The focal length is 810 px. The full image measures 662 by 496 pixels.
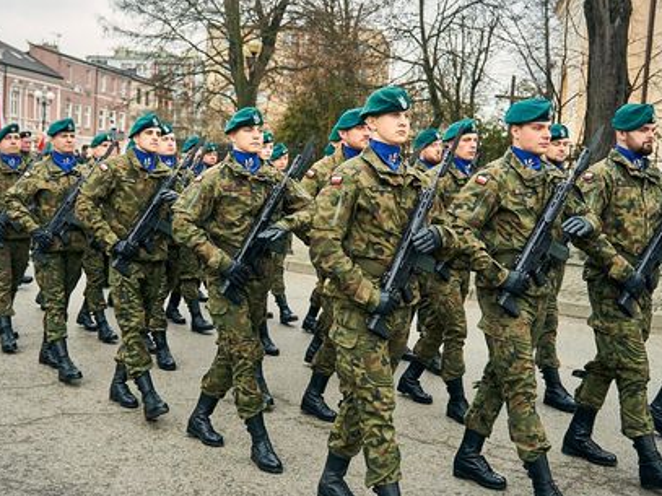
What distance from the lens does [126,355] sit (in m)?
5.68

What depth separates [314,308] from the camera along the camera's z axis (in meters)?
8.89

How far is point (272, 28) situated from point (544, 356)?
20345mm

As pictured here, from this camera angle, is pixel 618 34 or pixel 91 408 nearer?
pixel 91 408

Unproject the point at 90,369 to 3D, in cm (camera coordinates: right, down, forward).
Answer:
(-206, 104, 691)

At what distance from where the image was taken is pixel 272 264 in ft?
16.7

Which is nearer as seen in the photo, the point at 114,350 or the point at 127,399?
the point at 127,399

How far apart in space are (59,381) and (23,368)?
22.0 inches

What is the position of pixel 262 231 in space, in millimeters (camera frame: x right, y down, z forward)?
(-406, -96, 4836)

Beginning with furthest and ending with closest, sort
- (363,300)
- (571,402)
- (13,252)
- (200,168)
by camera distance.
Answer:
1. (200,168)
2. (13,252)
3. (571,402)
4. (363,300)

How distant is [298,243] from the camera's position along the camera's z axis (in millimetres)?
18673

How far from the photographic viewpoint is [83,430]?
526 cm

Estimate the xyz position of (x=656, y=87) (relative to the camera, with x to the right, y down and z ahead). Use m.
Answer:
(11.19, -5.53, 28.27)

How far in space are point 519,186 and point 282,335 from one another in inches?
184

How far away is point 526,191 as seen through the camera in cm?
464

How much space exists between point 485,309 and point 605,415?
226cm

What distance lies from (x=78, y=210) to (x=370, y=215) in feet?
9.53

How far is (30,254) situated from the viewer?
24.9ft

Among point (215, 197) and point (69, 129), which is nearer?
point (215, 197)

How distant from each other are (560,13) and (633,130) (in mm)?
34965

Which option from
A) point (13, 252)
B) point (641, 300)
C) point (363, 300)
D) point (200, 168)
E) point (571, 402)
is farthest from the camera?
point (200, 168)

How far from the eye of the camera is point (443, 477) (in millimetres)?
4683

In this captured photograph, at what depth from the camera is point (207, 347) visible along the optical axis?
26.6 feet
